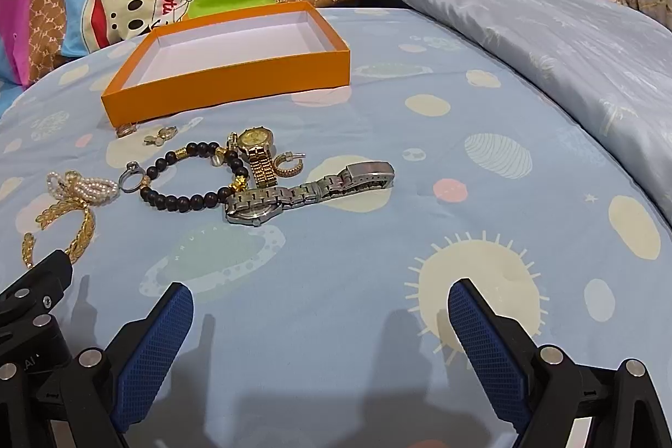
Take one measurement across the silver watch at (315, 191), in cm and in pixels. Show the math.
True size ≈ 9.1 cm
Edge pixels: (225, 214), (394, 173)
Apparent size = sqrt((394 - 225)^2 + (214 - 173)^2) = 174 px
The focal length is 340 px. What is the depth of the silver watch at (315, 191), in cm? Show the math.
Distance from the camera = focal length * true size / apparent size = 340 * 9.1 / 174 = 17.8 cm
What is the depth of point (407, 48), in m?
0.33
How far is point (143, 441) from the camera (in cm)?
9.3
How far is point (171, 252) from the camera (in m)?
0.16
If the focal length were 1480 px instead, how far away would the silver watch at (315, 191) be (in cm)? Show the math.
Distance from the camera = focal length * true size / apparent size = 1480 * 9.1 / 174 = 77.4 cm
